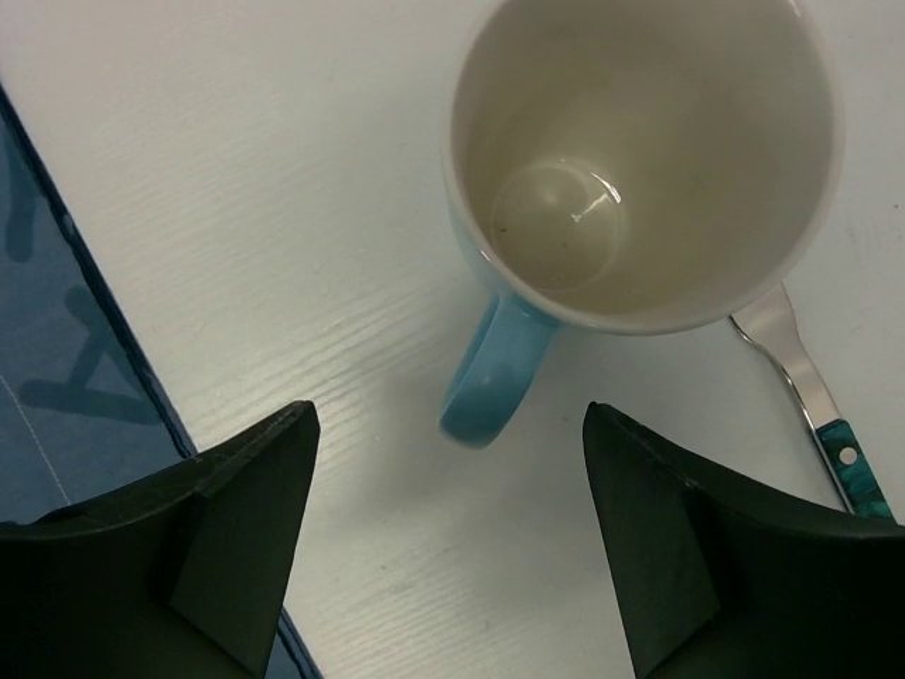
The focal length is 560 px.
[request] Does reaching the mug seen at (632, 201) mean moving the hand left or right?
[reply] right
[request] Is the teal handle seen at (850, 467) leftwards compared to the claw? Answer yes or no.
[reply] no
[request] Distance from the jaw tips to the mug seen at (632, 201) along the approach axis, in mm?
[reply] about 85 mm
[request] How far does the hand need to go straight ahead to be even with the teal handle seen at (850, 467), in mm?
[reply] about 16 mm
